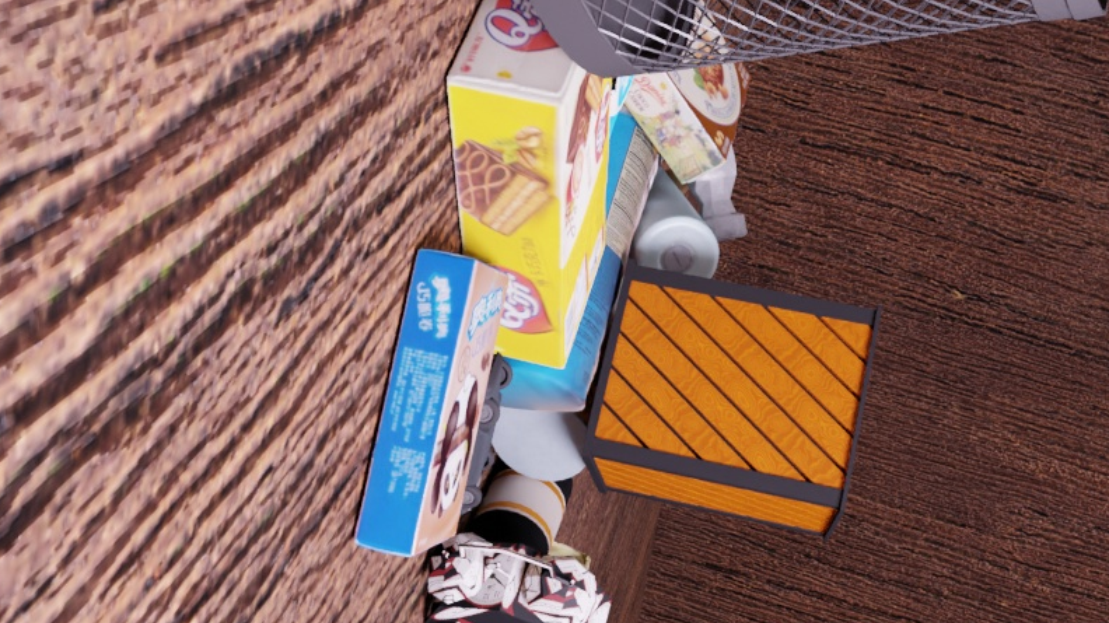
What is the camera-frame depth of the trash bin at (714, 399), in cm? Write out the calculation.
Opposite edges: (596, 380), (859, 430)
Real size across the line of sight: about 18.9 cm
Size in pixels = sqrt((859 - 596)^2 + (430 - 380)^2) = 268 px
Focal length: about 1280 px
Depth = focal length * real size / size in pixels = 1280 * 18.9 / 268 = 90.3 cm
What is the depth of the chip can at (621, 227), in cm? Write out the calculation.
Opposite edges: (628, 112), (533, 411)
Real size across the line of sight: about 21.8 cm
Size in pixels = sqrt((628 - 533)^2 + (411 - 112)^2) = 314 px
Depth = focal length * real size / size in pixels = 1280 * 21.8 / 314 = 88.9 cm
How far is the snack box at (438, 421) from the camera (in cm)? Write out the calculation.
Opposite edges: (465, 257), (399, 555)
Real size across the line of sight: about 15.9 cm
Size in pixels = sqrt((465 - 399)^2 + (555 - 257)^2) = 305 px
Depth = focal length * real size / size in pixels = 1280 * 15.9 / 305 = 66.7 cm
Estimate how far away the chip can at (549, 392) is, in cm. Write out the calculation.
Opposite edges: (607, 250), (564, 479)
Real size across the line of sight: about 17.9 cm
Size in pixels = sqrt((607 - 564)^2 + (479 - 250)^2) = 233 px
Depth = focal length * real size / size in pixels = 1280 * 17.9 / 233 = 98.3 cm
